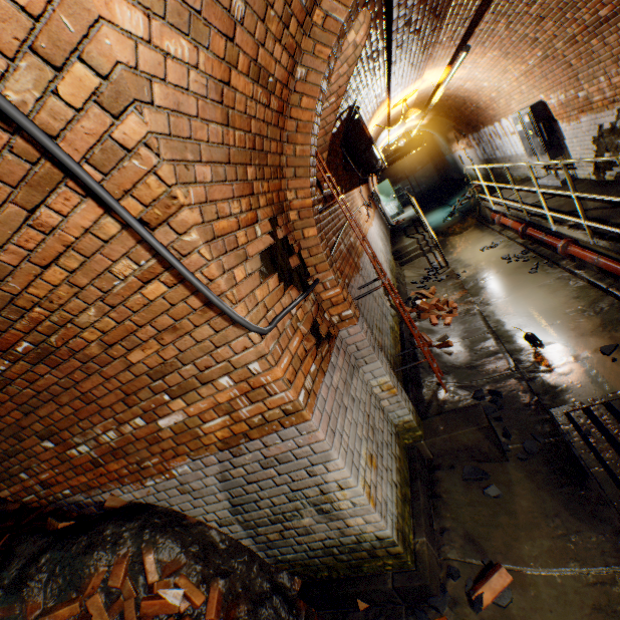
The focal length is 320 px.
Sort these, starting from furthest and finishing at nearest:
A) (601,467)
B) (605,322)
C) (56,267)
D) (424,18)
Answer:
1. (605,322)
2. (424,18)
3. (601,467)
4. (56,267)

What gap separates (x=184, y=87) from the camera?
1344 mm

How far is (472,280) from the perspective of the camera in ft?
26.9

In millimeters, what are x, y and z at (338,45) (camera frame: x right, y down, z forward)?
(222, -2058, 2502)

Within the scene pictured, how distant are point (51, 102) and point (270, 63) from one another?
1.46m

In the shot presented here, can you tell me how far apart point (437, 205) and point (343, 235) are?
58.5 feet

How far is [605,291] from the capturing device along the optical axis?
16.6 ft

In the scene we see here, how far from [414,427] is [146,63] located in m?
3.70

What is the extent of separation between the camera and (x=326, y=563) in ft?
9.01

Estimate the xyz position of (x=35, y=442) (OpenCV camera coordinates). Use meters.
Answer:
(-2.48, 1.20, 2.87)

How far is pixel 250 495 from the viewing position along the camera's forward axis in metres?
2.61

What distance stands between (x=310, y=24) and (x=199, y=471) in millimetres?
3558

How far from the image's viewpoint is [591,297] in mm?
5200

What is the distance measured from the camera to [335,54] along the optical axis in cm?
254

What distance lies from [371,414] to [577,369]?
3.03 m

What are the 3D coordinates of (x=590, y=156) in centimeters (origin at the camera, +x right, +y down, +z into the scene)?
(559, -307, 646)

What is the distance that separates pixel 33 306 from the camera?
182 centimetres

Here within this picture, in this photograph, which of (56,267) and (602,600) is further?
(602,600)

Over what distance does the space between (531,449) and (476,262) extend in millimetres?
6734

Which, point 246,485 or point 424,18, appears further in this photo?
point 424,18

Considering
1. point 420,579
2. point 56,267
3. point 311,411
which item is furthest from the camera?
point 420,579

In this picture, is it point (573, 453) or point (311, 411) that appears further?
point (573, 453)

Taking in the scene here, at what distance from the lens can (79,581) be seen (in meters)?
2.50
